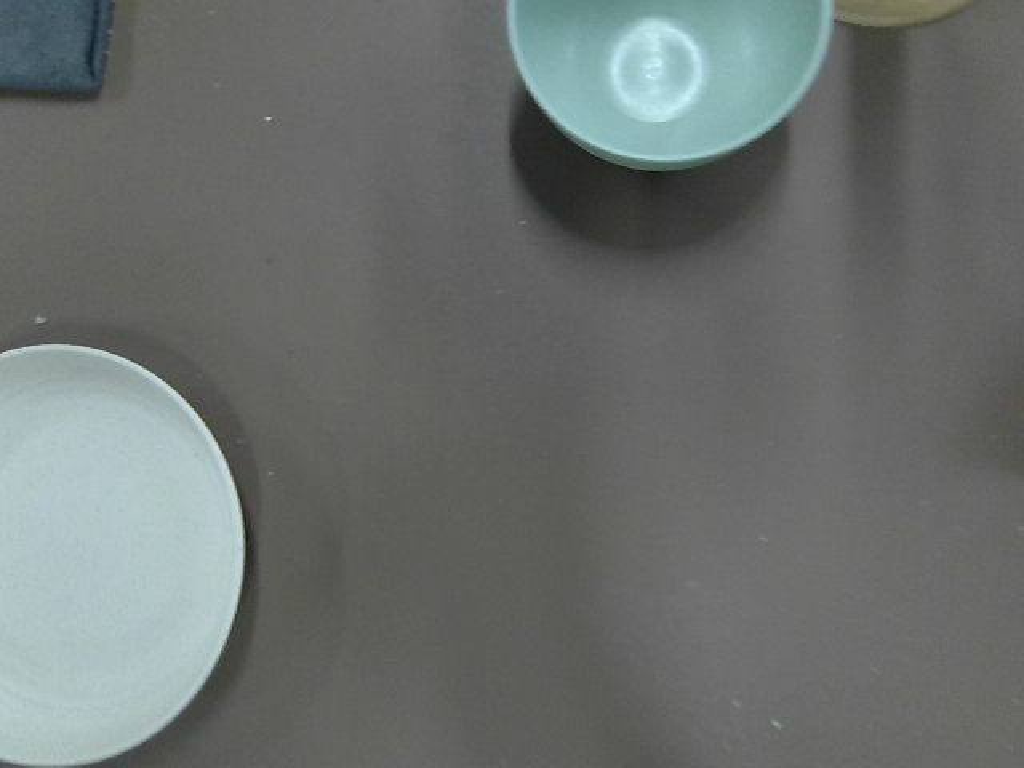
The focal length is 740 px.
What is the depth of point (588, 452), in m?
0.36
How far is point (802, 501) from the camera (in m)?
0.35
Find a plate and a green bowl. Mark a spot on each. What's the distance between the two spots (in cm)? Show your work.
Plate: pixel (122, 535), depth ≈ 37.7 cm
Green bowl: pixel (656, 84), depth ≈ 36.0 cm
Offset in the image plane ≈ 35.0 cm
Depth offset = 37.7 - 36.0 = 1.7 cm
Distance = sqrt(offset in the image plane^2 + depth offset^2) = sqrt(35.0^2 + 1.7^2) = 35.0 cm
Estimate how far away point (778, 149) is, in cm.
35.8
